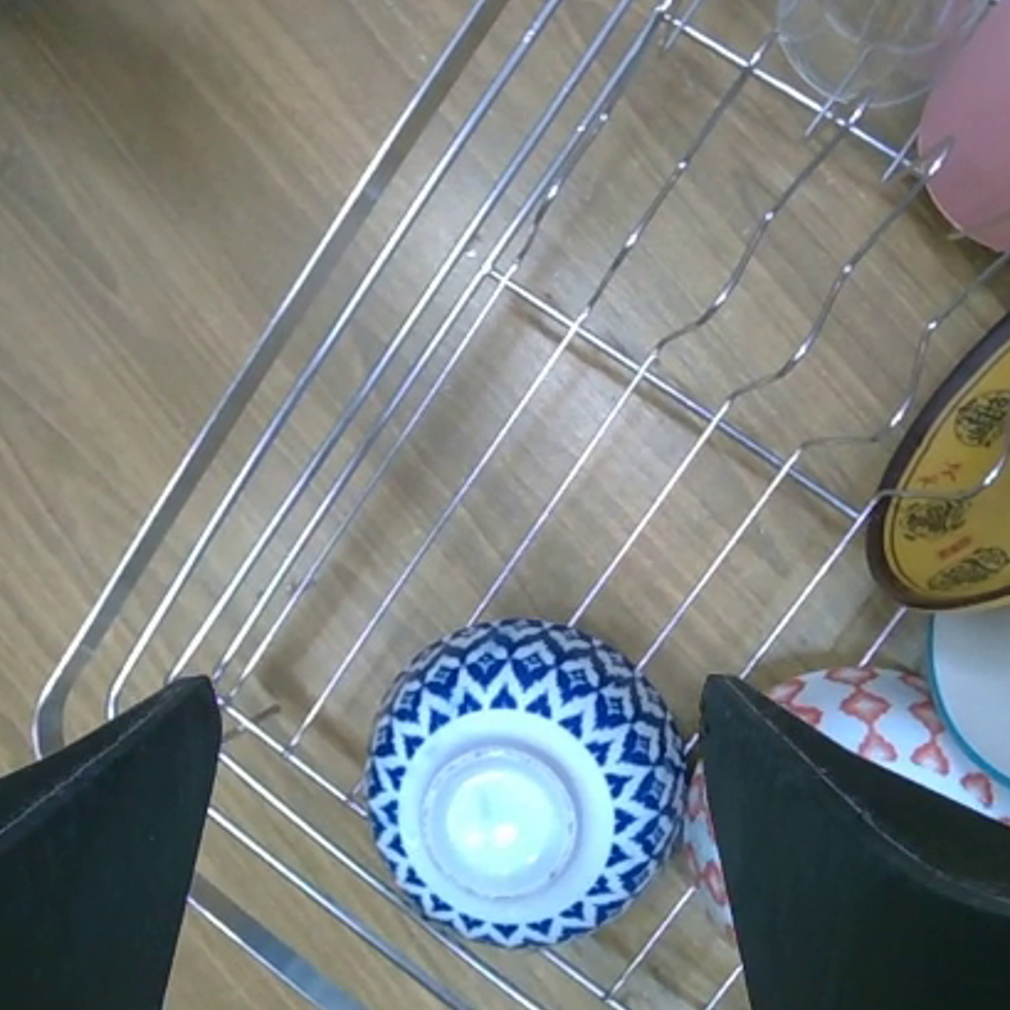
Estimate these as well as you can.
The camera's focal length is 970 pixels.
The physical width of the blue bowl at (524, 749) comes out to 10.7 centimetres.
